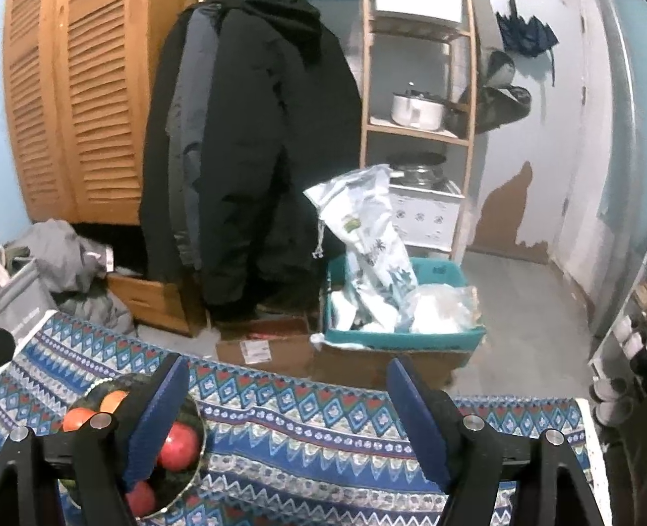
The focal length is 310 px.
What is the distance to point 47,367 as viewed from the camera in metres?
0.398

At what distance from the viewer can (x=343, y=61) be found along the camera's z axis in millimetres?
811

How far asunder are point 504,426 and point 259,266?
0.635 metres

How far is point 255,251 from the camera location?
0.734 m

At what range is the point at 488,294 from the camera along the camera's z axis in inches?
52.22

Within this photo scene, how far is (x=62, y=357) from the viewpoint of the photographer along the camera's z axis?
0.430 metres

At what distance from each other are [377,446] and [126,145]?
85.9 centimetres

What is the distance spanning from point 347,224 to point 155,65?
59.7 centimetres

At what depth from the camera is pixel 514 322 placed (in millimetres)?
1158

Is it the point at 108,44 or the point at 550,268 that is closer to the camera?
the point at 108,44

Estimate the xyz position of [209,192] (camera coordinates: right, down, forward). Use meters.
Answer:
(-0.223, -0.141, 0.576)

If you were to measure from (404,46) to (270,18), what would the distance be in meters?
0.530

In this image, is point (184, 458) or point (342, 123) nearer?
point (184, 458)

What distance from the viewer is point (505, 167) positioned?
4.630 ft

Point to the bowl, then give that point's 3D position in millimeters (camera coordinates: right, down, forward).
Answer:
(196, 462), at (-148, 243, 299)

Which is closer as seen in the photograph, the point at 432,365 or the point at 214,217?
the point at 214,217

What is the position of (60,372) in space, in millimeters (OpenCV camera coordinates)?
(-486, 202, 400)

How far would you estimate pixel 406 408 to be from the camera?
9.5 centimetres
